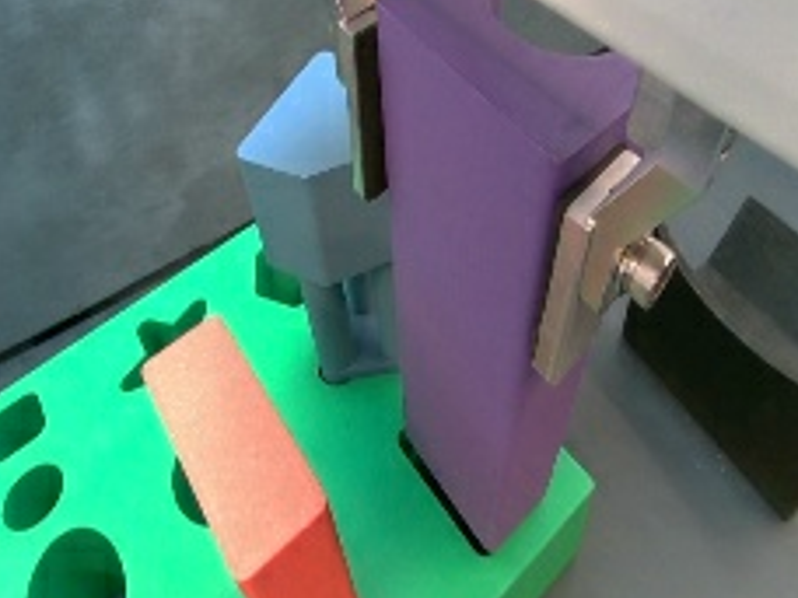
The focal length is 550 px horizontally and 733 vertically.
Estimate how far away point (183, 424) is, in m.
0.141
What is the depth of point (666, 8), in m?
0.063
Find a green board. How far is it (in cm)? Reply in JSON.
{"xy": [92, 508], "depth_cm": 24.7}
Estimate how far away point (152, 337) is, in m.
0.310
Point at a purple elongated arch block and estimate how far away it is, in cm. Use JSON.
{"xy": [488, 131], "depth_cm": 11.7}
